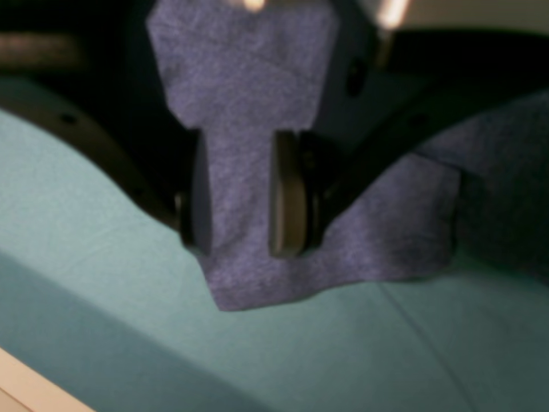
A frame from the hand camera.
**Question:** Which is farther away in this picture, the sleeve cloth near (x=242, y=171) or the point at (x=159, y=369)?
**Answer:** the point at (x=159, y=369)

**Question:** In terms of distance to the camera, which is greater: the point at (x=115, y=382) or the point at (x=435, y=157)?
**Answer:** the point at (x=115, y=382)

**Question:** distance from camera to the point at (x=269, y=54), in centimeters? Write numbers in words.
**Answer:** nineteen centimetres

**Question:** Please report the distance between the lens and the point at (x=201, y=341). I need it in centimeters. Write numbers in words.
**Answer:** twenty-three centimetres

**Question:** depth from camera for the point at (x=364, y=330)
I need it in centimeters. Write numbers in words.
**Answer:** twenty-one centimetres

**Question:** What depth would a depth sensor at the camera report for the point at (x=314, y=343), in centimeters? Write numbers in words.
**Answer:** twenty-one centimetres

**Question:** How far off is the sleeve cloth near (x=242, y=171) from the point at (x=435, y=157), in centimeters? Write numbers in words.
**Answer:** eleven centimetres

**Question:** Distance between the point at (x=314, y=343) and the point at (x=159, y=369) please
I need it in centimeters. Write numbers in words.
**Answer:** thirteen centimetres

